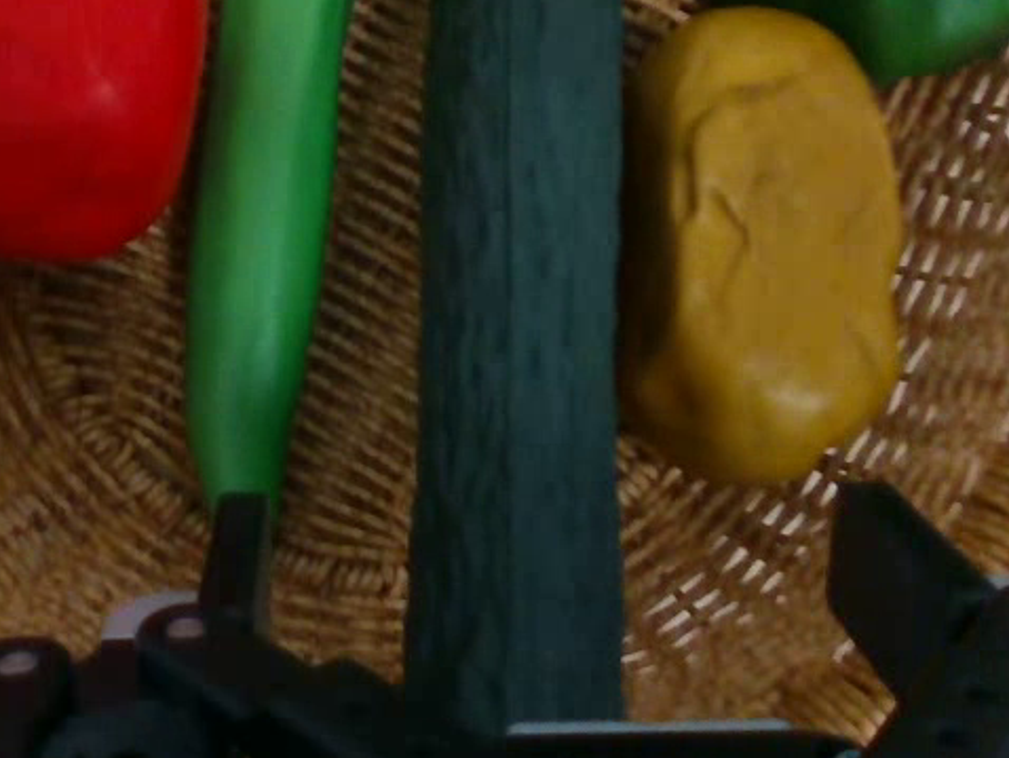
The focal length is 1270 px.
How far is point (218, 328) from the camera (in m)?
0.255
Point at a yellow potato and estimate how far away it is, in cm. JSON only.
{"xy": [763, 254], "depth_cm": 23.4}
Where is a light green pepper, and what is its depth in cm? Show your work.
Location: (264, 193)
Opposite edges: (198, 176), (330, 196)
Span in the image = sqrt((330 - 198)^2 + (196 - 176)^2) = 134 px
Physical span: about 2.7 cm
Distance = focal length * physical span / span in the image = 1270 * 2.7 / 134 = 25.6 cm
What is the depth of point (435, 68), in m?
0.244
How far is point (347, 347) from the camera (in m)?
0.280
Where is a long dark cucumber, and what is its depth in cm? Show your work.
Location: (516, 298)
Opposite edges: (423, 301), (615, 301)
Span in the image = 615 - 423 = 192 px
Physical span: about 3.3 cm
Distance = focal length * physical span / span in the image = 1270 * 3.3 / 192 = 21.8 cm
